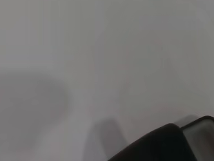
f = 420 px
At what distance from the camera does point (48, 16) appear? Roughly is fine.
Estimated at 283 mm.

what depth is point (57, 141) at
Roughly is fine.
261 mm, roughly.

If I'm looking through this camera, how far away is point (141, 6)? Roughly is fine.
Around 287 mm.

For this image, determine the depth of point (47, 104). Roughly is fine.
I'd say 267 mm.

